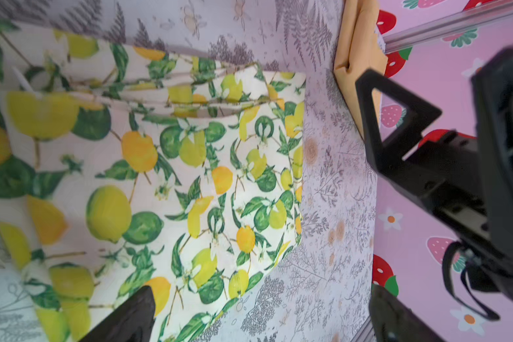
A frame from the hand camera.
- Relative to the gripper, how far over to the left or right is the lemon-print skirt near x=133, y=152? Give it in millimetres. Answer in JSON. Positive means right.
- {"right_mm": -74}
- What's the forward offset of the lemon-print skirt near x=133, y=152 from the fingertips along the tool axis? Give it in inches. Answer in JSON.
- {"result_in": 2}
